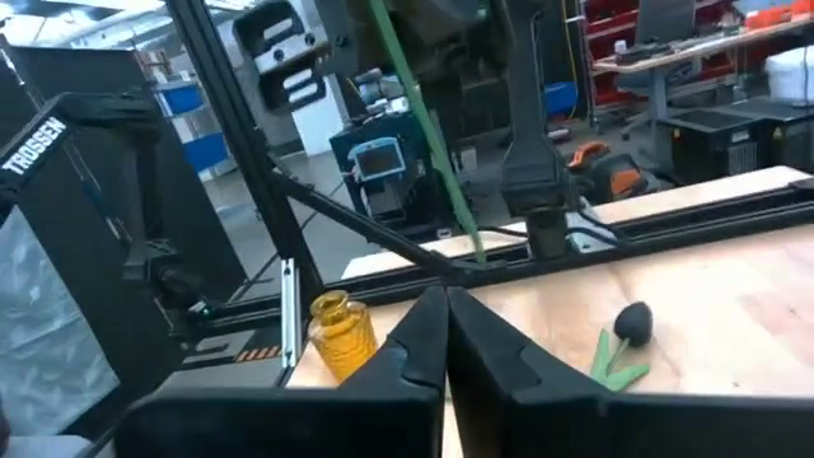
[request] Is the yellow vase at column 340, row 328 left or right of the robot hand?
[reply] From what I can see, left.
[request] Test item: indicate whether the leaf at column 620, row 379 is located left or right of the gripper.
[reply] That's right.
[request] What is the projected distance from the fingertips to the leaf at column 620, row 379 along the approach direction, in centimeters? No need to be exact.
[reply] Estimated 20 centimeters.
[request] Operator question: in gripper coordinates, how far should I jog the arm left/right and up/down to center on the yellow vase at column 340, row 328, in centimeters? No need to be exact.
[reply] Shift 9 centimeters to the left and 21 centimeters down.
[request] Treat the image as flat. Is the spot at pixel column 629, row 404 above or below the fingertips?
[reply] In the image, the spot at pixel column 629, row 404 is below the fingertips.
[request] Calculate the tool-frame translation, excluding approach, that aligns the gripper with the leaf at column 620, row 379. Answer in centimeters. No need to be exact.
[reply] The in-plane displacement from the gripper axis to the leaf at column 620, row 379 amounts to 18 centimeters to the right and 20 centimeters down.
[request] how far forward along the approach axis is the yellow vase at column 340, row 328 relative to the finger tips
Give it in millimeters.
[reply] Approximately 294 millimeters.
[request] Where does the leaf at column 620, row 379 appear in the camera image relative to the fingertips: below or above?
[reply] In the camera image, the leaf at column 620, row 379 is below the fingertips.
